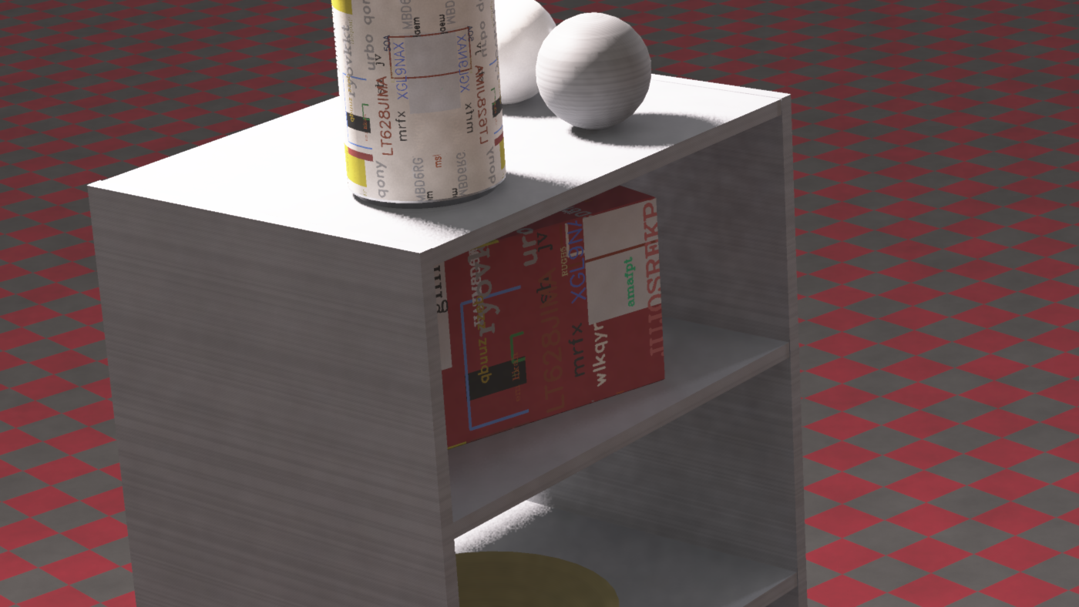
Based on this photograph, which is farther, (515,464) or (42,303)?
(42,303)

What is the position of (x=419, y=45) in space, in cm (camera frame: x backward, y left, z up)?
(-129.8, 5.3, 11.5)

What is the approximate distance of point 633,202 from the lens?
1.429 metres

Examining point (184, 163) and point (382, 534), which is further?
point (184, 163)

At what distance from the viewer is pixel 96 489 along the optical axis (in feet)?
7.954

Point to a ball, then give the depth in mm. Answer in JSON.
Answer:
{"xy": [593, 71], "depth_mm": 1399}

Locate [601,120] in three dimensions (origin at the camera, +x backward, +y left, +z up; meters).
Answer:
(-1.415, -0.030, 0.089)

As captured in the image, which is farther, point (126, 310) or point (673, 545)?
point (673, 545)

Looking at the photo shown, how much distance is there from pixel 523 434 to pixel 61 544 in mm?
991

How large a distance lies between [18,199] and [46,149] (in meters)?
0.194

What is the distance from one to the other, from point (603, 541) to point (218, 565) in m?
0.269

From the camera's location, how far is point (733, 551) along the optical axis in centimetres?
157.6

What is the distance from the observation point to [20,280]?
2.959 metres

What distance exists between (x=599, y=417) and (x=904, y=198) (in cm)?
166.3

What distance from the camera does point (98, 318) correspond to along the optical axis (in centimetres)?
283.4

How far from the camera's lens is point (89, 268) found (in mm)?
2984

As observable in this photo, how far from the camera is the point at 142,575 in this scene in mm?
1456

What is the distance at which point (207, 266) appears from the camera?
135.6 centimetres
